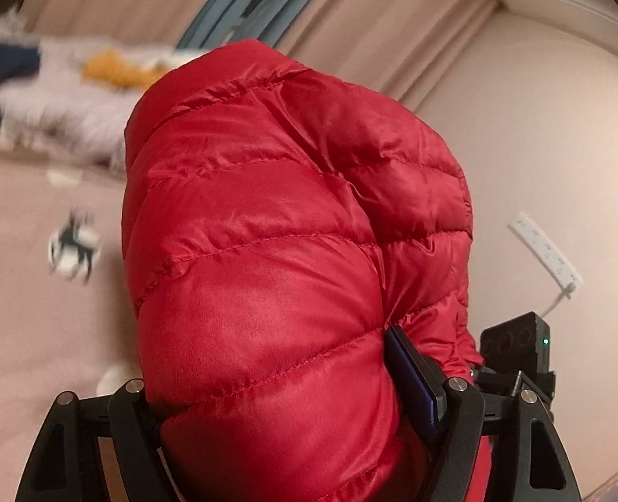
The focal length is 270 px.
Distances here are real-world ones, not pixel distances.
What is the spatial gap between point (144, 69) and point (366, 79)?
112.2 cm

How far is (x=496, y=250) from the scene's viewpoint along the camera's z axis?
2.708 ft

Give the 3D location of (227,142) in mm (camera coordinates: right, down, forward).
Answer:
(-30, -40, 91)

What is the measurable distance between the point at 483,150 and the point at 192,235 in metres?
1.22

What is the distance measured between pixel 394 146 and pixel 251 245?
69 millimetres

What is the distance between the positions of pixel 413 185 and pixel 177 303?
93mm

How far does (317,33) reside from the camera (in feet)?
3.03

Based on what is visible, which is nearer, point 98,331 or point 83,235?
point 98,331

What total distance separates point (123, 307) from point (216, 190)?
18.3cm

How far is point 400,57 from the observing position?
3.653 feet

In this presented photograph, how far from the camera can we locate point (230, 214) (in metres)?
0.08

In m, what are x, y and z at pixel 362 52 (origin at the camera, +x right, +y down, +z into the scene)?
(0.273, -0.977, 1.050)

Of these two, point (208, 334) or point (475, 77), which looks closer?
point (208, 334)

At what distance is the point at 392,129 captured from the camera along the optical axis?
101 millimetres

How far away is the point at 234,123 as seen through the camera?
3.73 inches

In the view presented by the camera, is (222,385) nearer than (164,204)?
Yes

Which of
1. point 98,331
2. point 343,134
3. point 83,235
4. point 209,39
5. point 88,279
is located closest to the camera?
point 343,134

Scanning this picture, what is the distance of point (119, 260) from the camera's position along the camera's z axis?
0.22 m

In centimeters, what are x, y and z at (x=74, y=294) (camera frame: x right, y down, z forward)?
(-19.9, 3.6, 16.3)

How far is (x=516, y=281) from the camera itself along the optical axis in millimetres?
741

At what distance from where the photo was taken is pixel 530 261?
71.3cm

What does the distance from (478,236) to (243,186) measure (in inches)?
41.56

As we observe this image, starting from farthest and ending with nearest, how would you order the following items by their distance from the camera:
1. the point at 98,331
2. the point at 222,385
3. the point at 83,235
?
the point at 83,235, the point at 98,331, the point at 222,385
